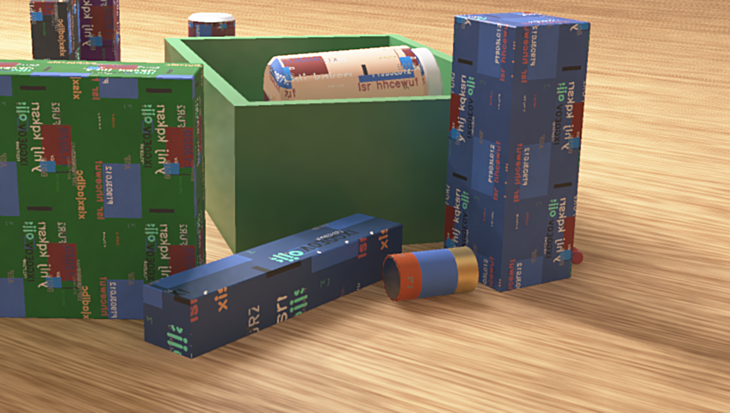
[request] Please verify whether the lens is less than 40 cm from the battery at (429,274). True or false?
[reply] False.
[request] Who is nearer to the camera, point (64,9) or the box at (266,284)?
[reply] I'd say the box at (266,284).
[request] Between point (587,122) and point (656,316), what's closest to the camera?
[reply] point (656,316)
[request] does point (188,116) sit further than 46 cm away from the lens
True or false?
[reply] True.
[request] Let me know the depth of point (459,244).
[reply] I'd say 87.4 cm.
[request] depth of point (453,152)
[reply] It's 86.5 cm away.
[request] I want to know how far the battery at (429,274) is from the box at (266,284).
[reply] Around 12.3 cm, point to point.
